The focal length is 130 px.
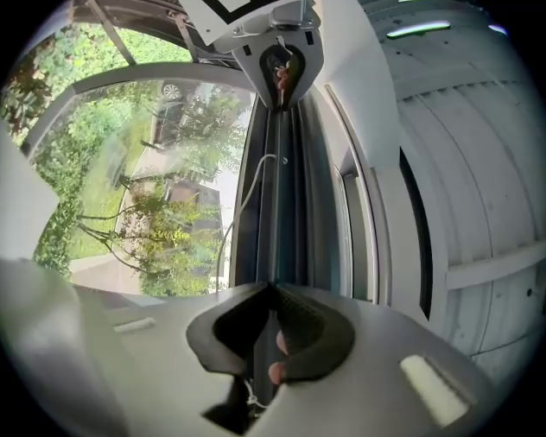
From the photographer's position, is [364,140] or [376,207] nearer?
[376,207]

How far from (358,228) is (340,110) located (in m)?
0.60

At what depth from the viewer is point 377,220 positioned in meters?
0.17

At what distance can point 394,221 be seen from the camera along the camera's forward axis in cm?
53.7

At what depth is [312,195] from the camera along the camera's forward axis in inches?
5.18

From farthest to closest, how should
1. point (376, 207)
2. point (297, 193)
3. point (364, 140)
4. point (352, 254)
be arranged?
1. point (352, 254)
2. point (364, 140)
3. point (376, 207)
4. point (297, 193)

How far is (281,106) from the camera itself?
15.1cm

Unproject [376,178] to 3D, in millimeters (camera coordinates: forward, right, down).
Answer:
(635, 602, -234)

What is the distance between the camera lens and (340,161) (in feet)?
2.06

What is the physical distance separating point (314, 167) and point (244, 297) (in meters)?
0.14

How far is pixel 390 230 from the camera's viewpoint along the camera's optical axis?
1.784 ft

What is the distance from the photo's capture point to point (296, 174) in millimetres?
138

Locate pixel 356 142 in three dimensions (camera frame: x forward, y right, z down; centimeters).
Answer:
(21.4, 16.5, -15.2)

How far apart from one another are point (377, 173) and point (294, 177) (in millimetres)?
809

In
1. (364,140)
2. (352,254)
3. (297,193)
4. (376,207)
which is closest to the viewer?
(297,193)

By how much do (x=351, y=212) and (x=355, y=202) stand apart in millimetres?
67

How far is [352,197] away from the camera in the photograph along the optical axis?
708mm

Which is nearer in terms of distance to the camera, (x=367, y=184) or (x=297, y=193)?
(x=297, y=193)

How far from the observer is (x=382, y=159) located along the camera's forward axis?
0.55 m

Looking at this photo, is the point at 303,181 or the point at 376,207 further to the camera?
the point at 376,207

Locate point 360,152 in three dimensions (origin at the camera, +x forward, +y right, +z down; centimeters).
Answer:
(20.6, 16.5, -12.4)

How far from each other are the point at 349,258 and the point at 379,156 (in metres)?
0.57

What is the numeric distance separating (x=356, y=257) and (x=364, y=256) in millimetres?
41
